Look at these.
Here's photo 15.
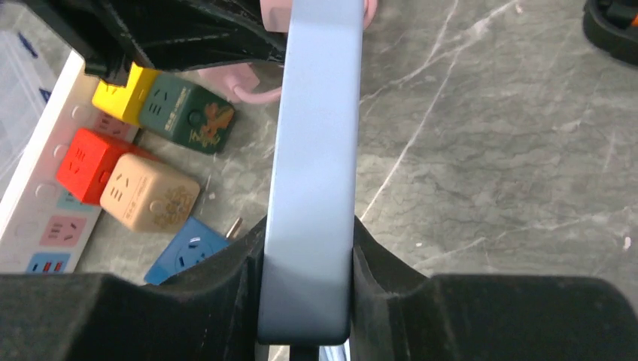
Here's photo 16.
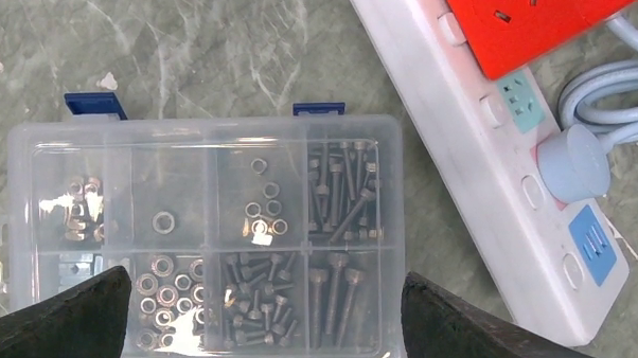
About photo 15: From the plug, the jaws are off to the right as seen in the photo.
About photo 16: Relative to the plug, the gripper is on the left.
